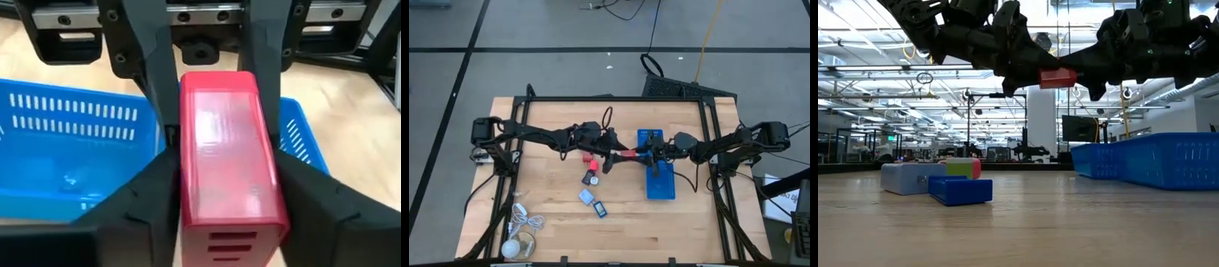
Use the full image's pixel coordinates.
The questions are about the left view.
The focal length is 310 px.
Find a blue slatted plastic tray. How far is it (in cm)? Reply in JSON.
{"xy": [6, 177], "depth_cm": 26.4}
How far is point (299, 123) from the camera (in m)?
0.324
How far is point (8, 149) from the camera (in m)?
0.283
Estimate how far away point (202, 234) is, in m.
0.079
